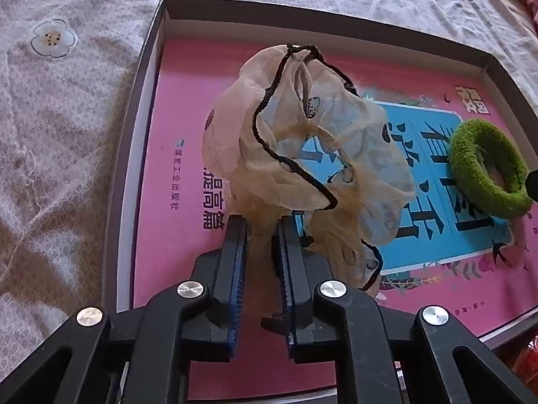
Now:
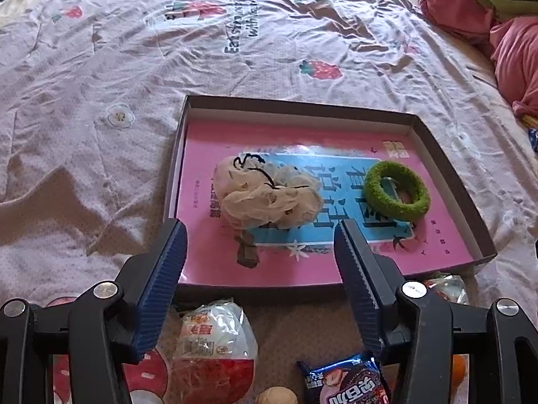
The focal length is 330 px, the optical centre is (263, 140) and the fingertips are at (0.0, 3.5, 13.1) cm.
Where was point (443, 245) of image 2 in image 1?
out of view
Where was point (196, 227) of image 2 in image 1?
[176, 251]
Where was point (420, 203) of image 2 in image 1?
[524, 189]
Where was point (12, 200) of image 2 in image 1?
out of view
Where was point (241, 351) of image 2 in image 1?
out of view
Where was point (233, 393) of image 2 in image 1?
out of view
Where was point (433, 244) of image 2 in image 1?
[533, 251]
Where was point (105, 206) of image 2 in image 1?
[16, 206]
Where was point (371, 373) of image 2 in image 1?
out of view
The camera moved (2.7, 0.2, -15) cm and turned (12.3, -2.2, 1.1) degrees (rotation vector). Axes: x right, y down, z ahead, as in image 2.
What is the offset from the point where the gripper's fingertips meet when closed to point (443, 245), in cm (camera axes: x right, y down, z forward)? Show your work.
Match in image 1: out of view, so can't triangulate
Estimated depth ≈ 28.6 cm
Right of the camera ≈ 18.2 cm
Down from the camera ≈ 10.6 cm
Offset = (right, down, depth) - fingertips = (18.2, 10.6, 28.6) - (0.0, 3.5, 13.1) = (18.2, 7.1, 15.5) cm
Is that point where the fingertips would close? no
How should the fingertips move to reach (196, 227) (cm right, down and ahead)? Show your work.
Match in image 1: (176, 251)
Lens distortion: small
With the camera's turn undone = (176, 251) rotated by (-12.3, 2.2, -1.1) degrees = (184, 338)
Shift in y = 338 - 227 = 111 px
Pixels from centre = 338 - 140 = 198 px
Depth = (focal length * move down - pixels from centre * move ahead) / shift = (330 * 0.2 - 198 * (-15)) / 111 = (66 - (-2970)) / 111 = 3036 / 111 = 27.4 cm
Right of the camera ≈ -5.8 cm
Down from the camera ≈ 7.5 cm
Offset = (right, down, depth) - fingertips = (-5.8, 7.5, 27.4) - (0.0, 3.5, 13.1) = (-5.8, 4.0, 14.3) cm
Is that point where the fingertips would close? no
